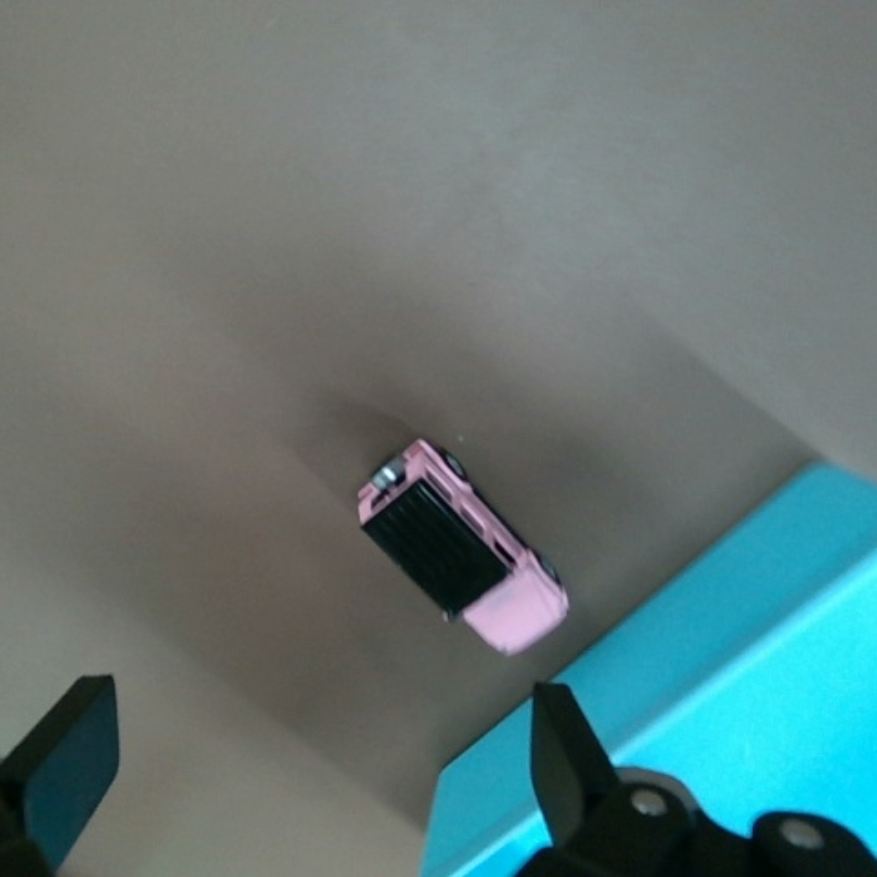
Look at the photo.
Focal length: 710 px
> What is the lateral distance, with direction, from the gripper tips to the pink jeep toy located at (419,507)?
right: 3 centimeters
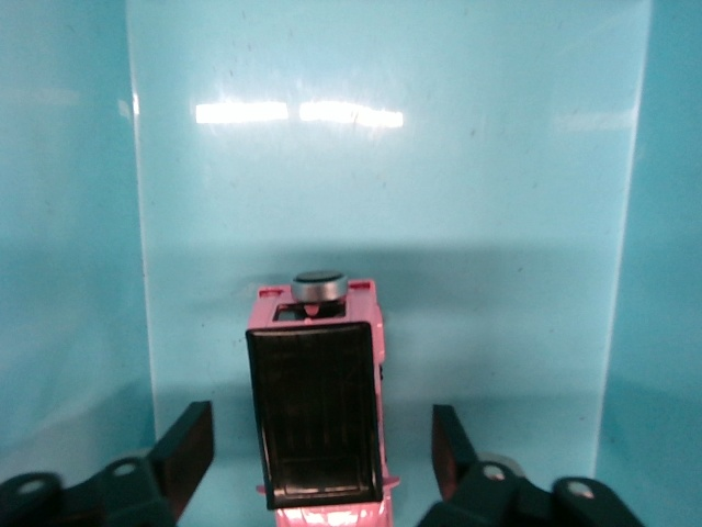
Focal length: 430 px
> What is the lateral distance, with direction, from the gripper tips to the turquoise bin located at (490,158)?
right: 7 centimeters
